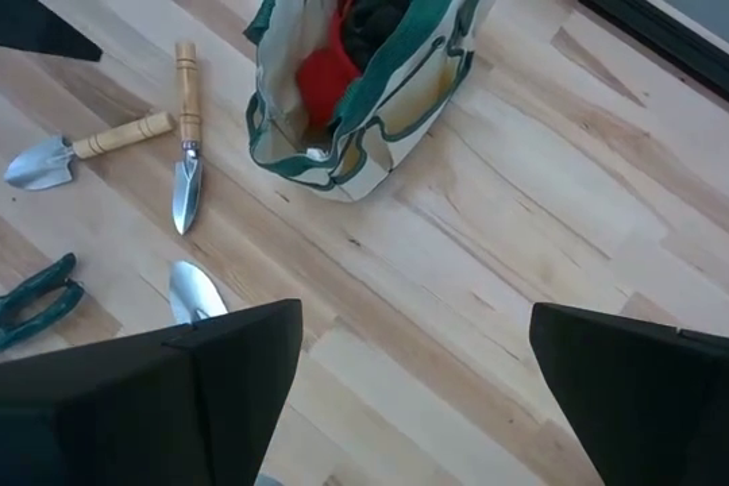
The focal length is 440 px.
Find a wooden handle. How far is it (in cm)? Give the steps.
Location: (143, 128)
Edges: (75, 151), (172, 119)
Span in pixels = √((172 - 75)² + (151 - 119)²) = 102 px
Physical span ≈ 9.7 cm
Depth = focal length × physical span / span in pixels = 440 × 9.7 / 102 = 41.8 cm
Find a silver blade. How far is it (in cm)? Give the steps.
Location: (195, 297)
Edges: (169, 296), (212, 284)
Span in pixels = √((212 - 169)² + (296 - 284)²) = 45 px
Physical span ≈ 4.1 cm
Depth = focal length × physical span / span in pixels = 440 × 4.1 / 45 = 40.1 cm
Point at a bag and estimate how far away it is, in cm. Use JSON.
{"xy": [390, 107], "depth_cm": 28.4}
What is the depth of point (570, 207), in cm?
38.1
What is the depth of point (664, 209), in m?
0.375
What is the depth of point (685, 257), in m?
0.370
